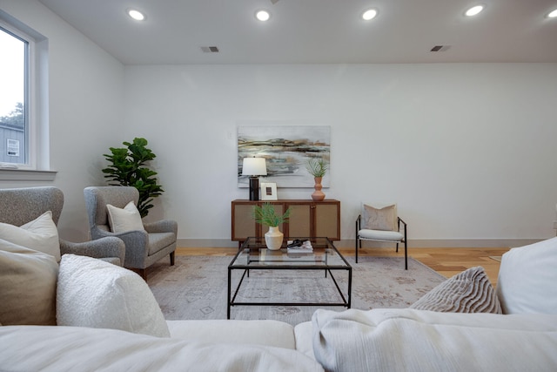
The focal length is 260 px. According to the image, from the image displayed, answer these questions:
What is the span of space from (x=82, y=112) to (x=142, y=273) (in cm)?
228

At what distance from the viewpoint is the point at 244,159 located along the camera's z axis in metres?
3.84

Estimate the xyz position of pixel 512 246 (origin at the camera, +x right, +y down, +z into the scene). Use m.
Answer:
(3.70, 0.95, 4.10)

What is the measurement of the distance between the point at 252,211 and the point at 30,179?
248 cm

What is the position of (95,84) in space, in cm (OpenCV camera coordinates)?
(-252, -140, 356)

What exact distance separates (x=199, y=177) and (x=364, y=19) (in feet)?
10.3

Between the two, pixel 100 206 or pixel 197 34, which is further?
pixel 197 34

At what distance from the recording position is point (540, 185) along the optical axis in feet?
13.6

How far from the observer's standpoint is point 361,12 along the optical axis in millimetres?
2871

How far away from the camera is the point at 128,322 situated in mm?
543

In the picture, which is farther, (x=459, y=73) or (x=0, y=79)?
(x=459, y=73)

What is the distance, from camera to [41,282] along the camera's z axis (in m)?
0.66

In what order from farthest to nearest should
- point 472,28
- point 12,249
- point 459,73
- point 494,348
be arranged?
point 459,73
point 472,28
point 12,249
point 494,348

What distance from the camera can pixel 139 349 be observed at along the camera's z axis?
37 cm

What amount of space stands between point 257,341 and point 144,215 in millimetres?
3398

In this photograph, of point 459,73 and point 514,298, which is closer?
point 514,298

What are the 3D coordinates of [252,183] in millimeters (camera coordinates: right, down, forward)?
(-389, -40, 3924)

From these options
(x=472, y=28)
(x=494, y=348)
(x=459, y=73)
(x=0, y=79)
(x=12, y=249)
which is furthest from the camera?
(x=459, y=73)

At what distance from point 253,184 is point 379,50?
2.64m

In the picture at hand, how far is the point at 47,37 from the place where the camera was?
2822 millimetres

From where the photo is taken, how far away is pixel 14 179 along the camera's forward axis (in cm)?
253

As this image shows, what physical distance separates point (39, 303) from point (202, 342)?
1.70 feet

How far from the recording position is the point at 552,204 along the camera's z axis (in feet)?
13.5
